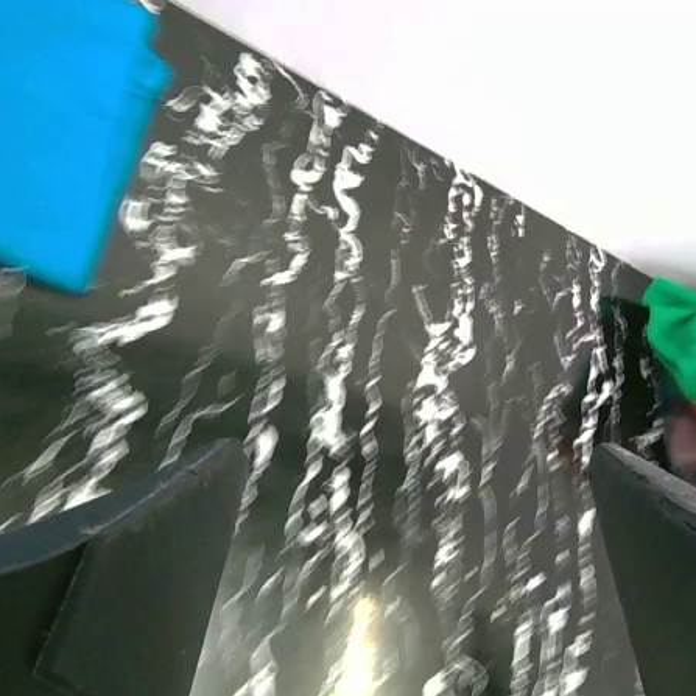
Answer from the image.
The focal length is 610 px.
The left/right gap between the gripper fingers and the teal cloth at (42, 89) measures 25.7 centimeters to the left.
The approach depth from the fingertips to the teal cloth at (42, 89) is about 32.6 centimeters.
